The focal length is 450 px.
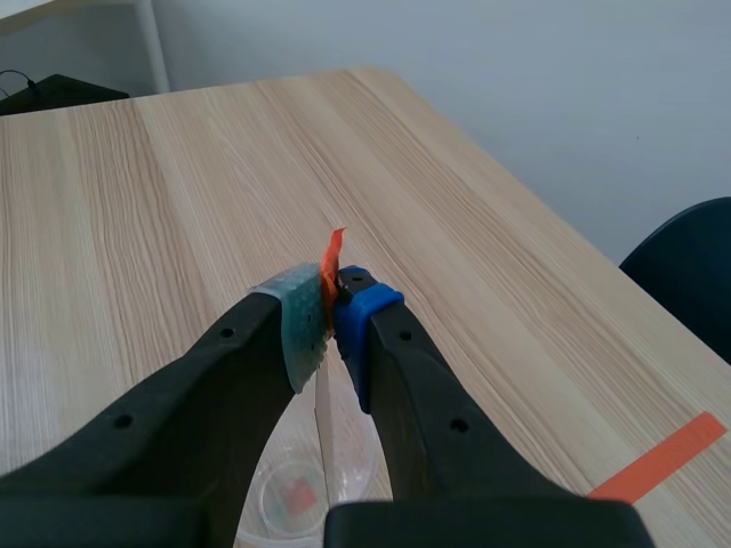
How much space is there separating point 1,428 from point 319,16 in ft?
2.969

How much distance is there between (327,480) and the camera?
1.006ft

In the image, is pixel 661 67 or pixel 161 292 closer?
pixel 161 292

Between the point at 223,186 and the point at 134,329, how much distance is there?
19.8cm

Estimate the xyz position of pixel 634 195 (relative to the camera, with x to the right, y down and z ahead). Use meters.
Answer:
(0.579, -0.168, 0.979)

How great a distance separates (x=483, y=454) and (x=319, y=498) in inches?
10.84

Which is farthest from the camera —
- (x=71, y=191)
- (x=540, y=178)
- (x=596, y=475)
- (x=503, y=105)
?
(x=540, y=178)

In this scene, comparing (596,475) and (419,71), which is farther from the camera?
(419,71)

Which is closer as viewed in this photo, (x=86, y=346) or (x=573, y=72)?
(x=86, y=346)

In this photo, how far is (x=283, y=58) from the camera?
1.018 metres

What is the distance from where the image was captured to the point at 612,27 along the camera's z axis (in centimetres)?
78.4

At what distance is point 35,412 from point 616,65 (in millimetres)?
988

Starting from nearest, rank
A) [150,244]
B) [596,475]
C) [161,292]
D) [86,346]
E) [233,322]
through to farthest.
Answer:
[233,322]
[596,475]
[86,346]
[161,292]
[150,244]

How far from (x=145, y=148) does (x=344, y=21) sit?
577 millimetres

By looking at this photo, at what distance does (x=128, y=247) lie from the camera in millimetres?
427

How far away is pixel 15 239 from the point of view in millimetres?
419

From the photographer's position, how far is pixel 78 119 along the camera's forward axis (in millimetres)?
556

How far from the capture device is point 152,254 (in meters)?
0.425

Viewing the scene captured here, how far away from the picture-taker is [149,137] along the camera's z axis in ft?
1.795

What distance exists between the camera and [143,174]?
500 millimetres

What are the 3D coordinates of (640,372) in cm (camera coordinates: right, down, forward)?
(23.8, 9.0, 39.5)

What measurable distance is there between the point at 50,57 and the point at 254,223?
103.4cm

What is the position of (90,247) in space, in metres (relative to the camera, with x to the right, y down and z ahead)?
(-0.269, -0.023, 0.422)
